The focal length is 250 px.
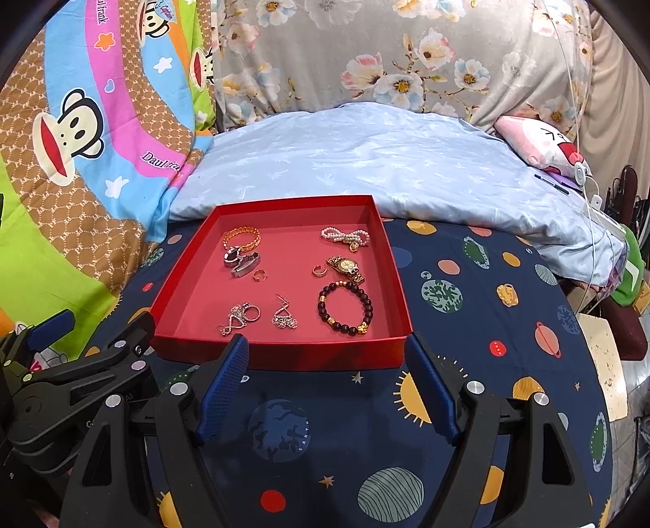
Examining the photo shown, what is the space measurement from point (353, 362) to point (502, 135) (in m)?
1.140

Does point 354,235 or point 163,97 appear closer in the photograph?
point 354,235

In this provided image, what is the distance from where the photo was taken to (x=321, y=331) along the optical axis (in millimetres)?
238

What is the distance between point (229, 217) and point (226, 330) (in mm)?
195

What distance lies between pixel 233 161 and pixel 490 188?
57.0cm

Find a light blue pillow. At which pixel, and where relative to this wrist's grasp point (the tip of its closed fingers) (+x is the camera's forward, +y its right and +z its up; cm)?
(366,159), offset (37.7, 8.7, 28.7)

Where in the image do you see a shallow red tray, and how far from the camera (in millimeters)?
(185, 259), 270 millimeters

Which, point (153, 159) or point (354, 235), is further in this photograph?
point (153, 159)

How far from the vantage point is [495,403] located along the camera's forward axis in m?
0.060

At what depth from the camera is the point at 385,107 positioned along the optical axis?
34.28 inches

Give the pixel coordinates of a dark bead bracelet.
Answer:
[345,308]

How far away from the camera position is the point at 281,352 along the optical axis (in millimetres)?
182

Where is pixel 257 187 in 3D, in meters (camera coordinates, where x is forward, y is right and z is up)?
(0.413, -0.121, 0.152)

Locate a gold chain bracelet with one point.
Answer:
(241, 237)

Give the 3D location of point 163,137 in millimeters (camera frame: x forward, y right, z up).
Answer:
(475, -418, 349)

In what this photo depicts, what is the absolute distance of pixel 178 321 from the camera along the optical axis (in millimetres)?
248

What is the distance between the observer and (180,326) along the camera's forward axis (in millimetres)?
244

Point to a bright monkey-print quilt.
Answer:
(81, 134)

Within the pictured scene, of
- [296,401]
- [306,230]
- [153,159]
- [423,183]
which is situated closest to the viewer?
[296,401]

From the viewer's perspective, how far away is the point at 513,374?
0.181 m

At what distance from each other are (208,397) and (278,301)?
0.200 meters

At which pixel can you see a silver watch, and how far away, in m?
(241, 262), 0.309 m

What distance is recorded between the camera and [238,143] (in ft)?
2.223
